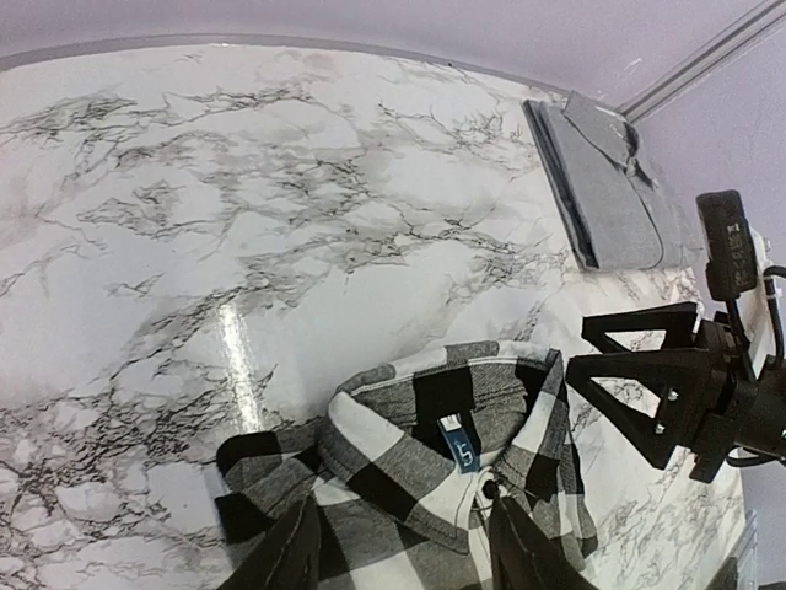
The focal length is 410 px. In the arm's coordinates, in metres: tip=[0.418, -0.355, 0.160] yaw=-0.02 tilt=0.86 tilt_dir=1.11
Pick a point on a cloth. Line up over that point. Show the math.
Cloth: at (402, 515)
Where the gripper would land: (306, 478)
Gap right in the picture ≈ 0.049 m
Gap up in the picture ≈ -0.022 m
Picture right, in the arm's axes = (cos(yaw), sin(yaw)) = (cos(-0.02), sin(-0.02)) = (1.000, -0.020)
Picture up, in the arm's axes = (-sin(yaw), cos(yaw)) = (0.020, 1.000)
Move = gap right · picture right + gap up · picture up = 0.049 · (1.000, -0.020) + (-0.022) · (0.020, 1.000) = (0.049, -0.023) m
Target = tip + move = (0.418, -0.355) + (0.049, -0.023) = (0.467, -0.378) m
Length of the move = √(0.049² + (-0.023)²) = 0.054 m
Lined up before moving (within 0.02 m)? 0.054 ≥ 0.02, so no
